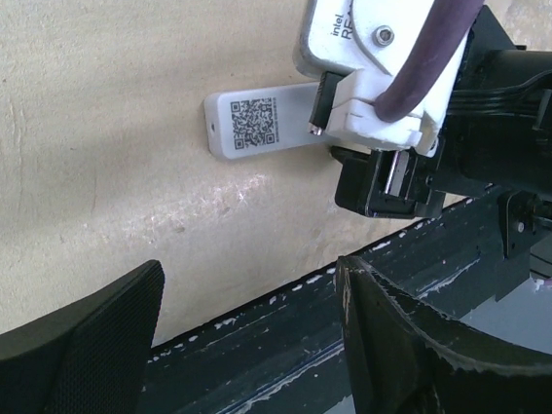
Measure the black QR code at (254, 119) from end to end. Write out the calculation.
Actual size ≈ 2.5 cm
Endpoints: (252, 100), (257, 145)
Size in pixels = √((257 − 252)² + (145 − 100)²) = 45 px
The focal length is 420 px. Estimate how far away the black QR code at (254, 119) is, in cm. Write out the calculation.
Depth = focal length × actual size / size in pixels = 420 × 2.5 / 45 = 23.3 cm
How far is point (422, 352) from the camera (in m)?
0.076
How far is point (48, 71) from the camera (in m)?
0.190
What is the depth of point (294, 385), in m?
0.298
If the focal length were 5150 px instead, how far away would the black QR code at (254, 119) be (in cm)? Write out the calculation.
Depth = focal length × actual size / size in pixels = 5150 × 2.5 / 45 = 286.1 cm
